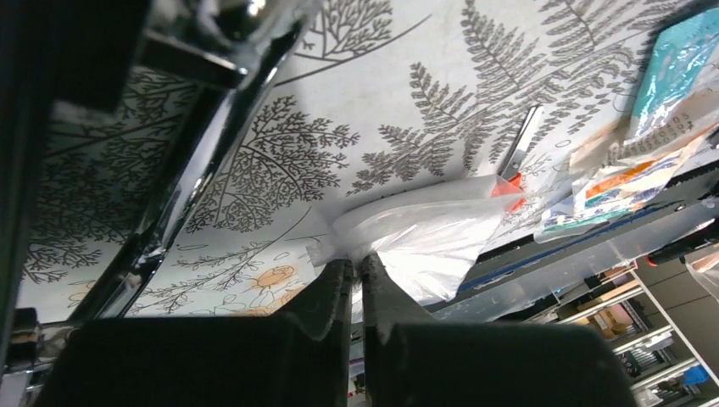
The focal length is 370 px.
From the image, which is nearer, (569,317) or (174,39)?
(174,39)

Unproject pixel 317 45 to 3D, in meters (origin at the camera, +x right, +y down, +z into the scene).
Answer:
(-0.009, -0.034, 0.075)

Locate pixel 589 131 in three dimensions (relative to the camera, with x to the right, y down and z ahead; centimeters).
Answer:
(10.2, -3.4, 16.1)

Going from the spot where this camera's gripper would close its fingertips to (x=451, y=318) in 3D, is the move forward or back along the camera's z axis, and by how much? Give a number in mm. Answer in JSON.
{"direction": "forward", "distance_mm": 339}

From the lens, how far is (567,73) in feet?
0.383

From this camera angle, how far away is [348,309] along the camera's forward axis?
9.2cm

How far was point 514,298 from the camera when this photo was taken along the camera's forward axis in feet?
1.847

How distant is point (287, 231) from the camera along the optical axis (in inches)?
5.40

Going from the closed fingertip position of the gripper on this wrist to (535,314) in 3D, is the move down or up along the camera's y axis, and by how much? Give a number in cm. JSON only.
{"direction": "down", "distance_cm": 22.7}

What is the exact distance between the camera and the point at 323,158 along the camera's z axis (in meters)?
0.108

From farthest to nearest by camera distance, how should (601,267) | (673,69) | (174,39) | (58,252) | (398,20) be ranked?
(601,267)
(673,69)
(58,252)
(398,20)
(174,39)

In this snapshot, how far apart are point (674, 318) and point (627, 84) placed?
4456 mm

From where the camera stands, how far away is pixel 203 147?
75 millimetres

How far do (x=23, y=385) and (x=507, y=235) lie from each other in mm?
252

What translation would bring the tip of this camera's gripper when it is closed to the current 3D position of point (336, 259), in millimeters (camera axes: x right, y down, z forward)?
(-6, -1, -26)

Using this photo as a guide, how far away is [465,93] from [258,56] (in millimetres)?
66

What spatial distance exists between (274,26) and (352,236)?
0.085 m

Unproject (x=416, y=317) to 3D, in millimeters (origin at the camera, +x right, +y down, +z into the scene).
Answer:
(12, 23, 77)

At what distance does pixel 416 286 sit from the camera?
0.555 ft

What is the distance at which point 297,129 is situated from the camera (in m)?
0.094

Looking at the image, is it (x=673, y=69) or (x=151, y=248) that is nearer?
(x=151, y=248)

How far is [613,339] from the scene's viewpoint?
341.5 cm

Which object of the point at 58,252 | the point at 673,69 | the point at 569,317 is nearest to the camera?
the point at 58,252

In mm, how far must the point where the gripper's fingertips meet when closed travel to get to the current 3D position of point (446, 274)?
46

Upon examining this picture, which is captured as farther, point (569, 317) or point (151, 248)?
point (569, 317)

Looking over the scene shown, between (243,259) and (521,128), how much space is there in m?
0.118

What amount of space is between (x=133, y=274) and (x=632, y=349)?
14.260ft
